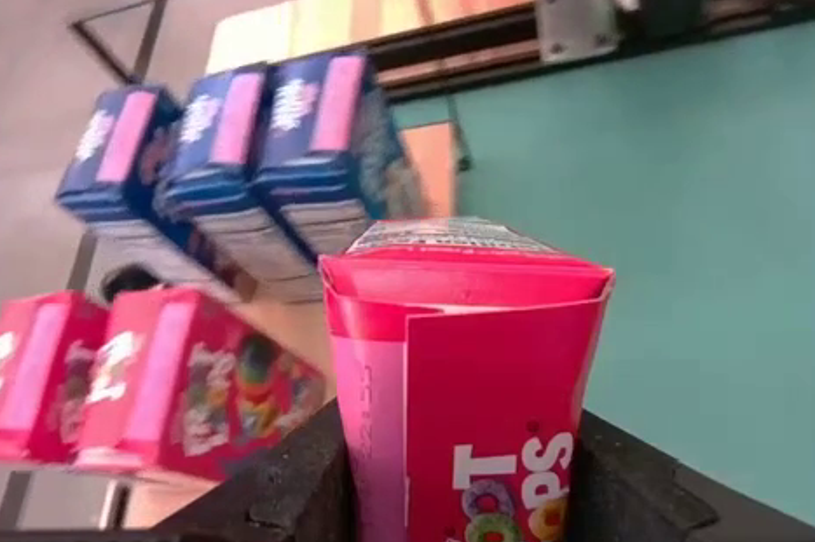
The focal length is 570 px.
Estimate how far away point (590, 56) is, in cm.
41.3
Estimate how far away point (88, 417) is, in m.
0.210
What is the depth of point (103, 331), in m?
0.259
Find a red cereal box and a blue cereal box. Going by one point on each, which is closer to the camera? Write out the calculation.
Red cereal box: pixel (465, 309), depth: about 7.2 cm
Blue cereal box: pixel (335, 176), depth: about 23.4 cm
Depths: 7.2 < 23.4
Closer to the camera: red cereal box
